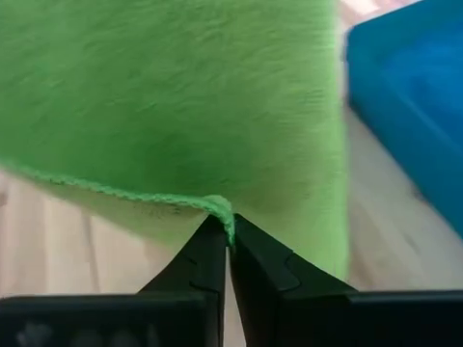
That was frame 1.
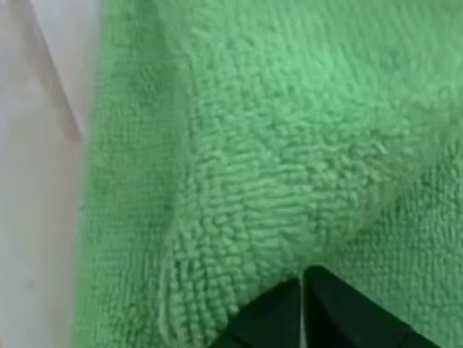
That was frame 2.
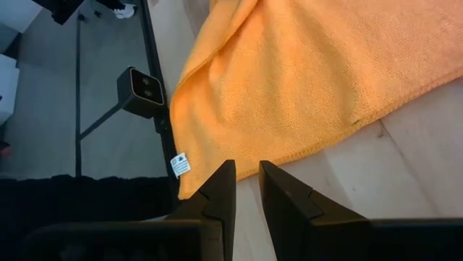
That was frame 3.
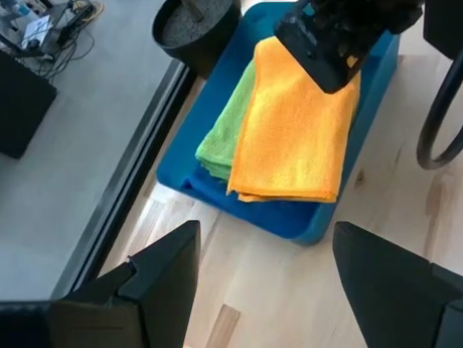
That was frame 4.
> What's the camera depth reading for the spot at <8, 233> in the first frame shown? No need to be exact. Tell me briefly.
It's roughly 29 centimetres from the lens.
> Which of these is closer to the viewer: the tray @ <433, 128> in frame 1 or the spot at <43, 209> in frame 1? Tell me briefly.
The tray @ <433, 128> in frame 1, it seems.
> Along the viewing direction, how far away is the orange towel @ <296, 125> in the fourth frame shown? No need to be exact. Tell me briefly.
I'd say 29 centimetres.
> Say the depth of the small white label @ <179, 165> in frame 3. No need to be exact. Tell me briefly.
Roughly 25 centimetres.
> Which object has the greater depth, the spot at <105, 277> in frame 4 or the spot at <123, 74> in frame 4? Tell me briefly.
The spot at <123, 74> in frame 4 is the more distant one.
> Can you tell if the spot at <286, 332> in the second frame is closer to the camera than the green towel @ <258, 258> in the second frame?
Yes
